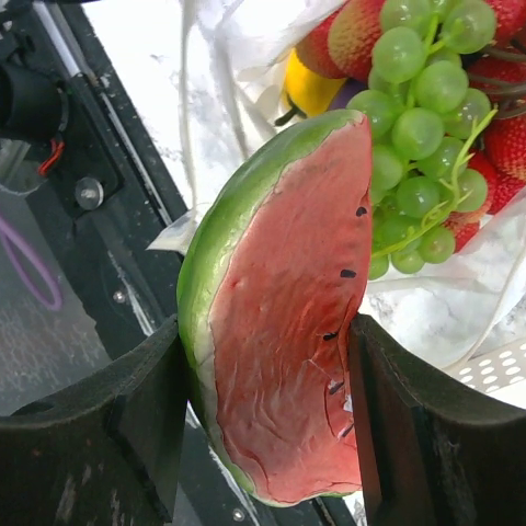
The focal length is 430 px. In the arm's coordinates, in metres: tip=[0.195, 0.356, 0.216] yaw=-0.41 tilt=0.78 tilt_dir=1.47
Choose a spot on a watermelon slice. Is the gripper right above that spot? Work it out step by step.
Watermelon slice: at (272, 284)
Where the gripper would land: (279, 322)
Gap right in the picture: about 0.011 m
Gap up in the picture: about 0.020 m
Picture right, in the arm's axes = (cos(yaw), sin(yaw)) = (cos(-0.41), sin(-0.41)) = (0.917, -0.399)
Picture up, in the arm's axes = (-sin(yaw), cos(yaw)) = (0.399, 0.917)
Move = gap right * picture right + gap up * picture up = 0.011 * (0.917, -0.399) + 0.020 * (0.399, 0.917) = (0.018, 0.014) m
Target = tip + move = (0.195, 0.356) + (0.018, 0.014) = (0.213, 0.370) m
Distance to move = sqrt(0.018^2 + 0.014^2) = 0.023 m
Lined up (within 0.02 m)? 0.023 >= 0.02, so no
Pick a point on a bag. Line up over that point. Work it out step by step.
Bag: at (439, 311)
Where the gripper would land: (279, 322)
Gap right in the picture: about 0.060 m
Gap up in the picture: about -0.042 m (as if seen from straight overhead; perspective puts the point's pixel above the landing spot)
Picture right, in the arm's axes = (cos(yaw), sin(yaw)) = (cos(-0.41), sin(-0.41)) = (0.917, -0.399)
Picture up, in the arm's axes = (-sin(yaw), cos(yaw)) = (0.399, 0.917)
Move = gap right * picture right + gap up * picture up = 0.060 * (0.917, -0.399) + (-0.042) * (0.399, 0.917) = (0.038, -0.062) m
Target = tip + move = (0.195, 0.356) + (0.038, -0.062) = (0.233, 0.294) m
Distance to move = sqrt(0.038^2 + (-0.062)^2) = 0.073 m
Already lined up (within 0.02 m)? 0.073 >= 0.02, so no
